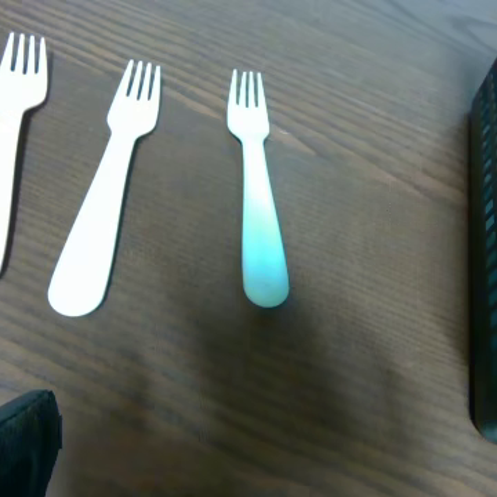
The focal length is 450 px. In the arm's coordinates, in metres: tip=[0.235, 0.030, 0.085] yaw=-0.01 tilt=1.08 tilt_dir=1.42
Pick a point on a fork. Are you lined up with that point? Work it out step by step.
Fork: at (76, 290)
Where the gripper would land, going straight down: (222, 475)
Offset right in the picture ~ -0.071 m
Offset up in the picture ~ 0.069 m
Picture right, in the arm's axes = (cos(yaw), sin(yaw)) = (cos(-0.01), sin(-0.01)) = (1.000, -0.010)
Picture up, in the arm's axes = (-sin(yaw), cos(yaw)) = (0.010, 1.000)
Move = offset right * picture right + offset up * picture up = -0.071 * (1.000, -0.010) + 0.069 * (0.010, 1.000) = (-0.070, 0.070) m
Target = tip + move = (0.235, 0.030) + (-0.070, 0.070) = (0.165, 0.100) m
Distance to move = sqrt((-0.070)**2 + 0.070**2) = 0.099 m
Lined up (within 0.02 m)? 0.099 >= 0.02, so no
